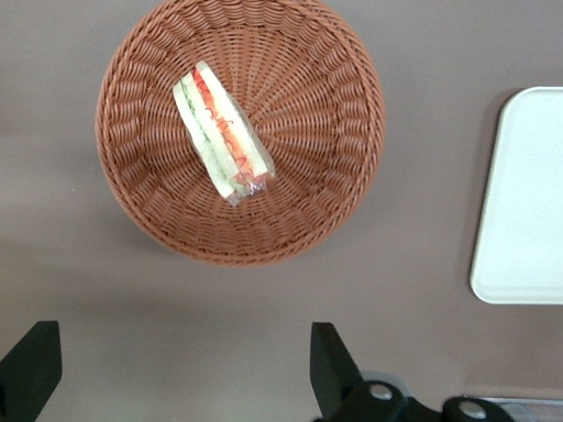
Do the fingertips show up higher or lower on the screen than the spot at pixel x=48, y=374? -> higher
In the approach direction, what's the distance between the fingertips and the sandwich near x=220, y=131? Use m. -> 0.243 metres
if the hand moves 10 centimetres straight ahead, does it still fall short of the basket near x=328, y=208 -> yes
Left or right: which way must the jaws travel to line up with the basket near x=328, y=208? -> right
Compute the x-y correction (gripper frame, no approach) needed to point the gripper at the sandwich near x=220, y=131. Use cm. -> 1.3 centimetres right / 6.8 centimetres up
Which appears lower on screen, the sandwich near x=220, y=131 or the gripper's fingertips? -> the gripper's fingertips
